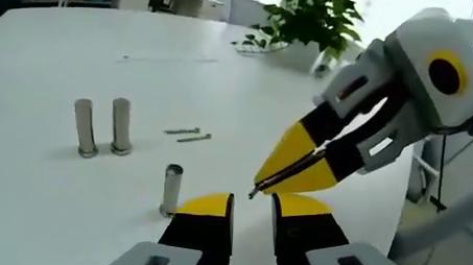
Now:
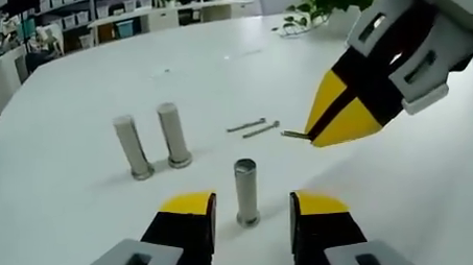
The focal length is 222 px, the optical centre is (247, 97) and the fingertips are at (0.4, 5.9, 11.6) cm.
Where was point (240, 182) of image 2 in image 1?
[169, 181]
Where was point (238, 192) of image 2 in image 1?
[165, 189]
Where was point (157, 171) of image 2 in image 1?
[100, 153]
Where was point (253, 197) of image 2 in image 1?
[175, 195]
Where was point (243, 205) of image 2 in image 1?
[167, 199]
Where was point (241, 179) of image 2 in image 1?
[170, 180]
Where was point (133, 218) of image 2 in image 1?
[74, 196]
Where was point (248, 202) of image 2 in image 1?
[171, 198]
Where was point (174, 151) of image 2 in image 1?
[119, 140]
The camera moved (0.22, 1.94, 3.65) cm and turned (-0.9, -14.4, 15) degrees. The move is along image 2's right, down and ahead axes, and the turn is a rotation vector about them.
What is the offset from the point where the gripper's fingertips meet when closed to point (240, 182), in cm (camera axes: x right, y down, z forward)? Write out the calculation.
Same point in image 1: (169, 181)
Lens distortion: too large to triangulate
Estimated depth ≈ 12.9 cm
Right of the camera ≈ -0.4 cm
Down from the camera ≈ 5.2 cm
Offset = (right, down, depth) − fingertips = (-0.4, 5.2, 12.9) − (0.4, 5.9, 11.6) = (-0.8, -0.7, 1.3) cm
Between the fingers? maybe
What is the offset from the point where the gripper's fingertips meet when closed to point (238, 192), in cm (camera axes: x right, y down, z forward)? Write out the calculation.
Same point in image 1: (165, 189)
Lens distortion: too large to triangulate
Estimated depth ≈ 13.6 cm
Right of the camera ≈ -0.6 cm
Down from the camera ≈ 6.2 cm
Offset = (right, down, depth) − fingertips = (-0.6, 6.2, 13.6) − (0.4, 5.9, 11.6) = (-1.0, 0.3, 2.0) cm
Between the fingers? no
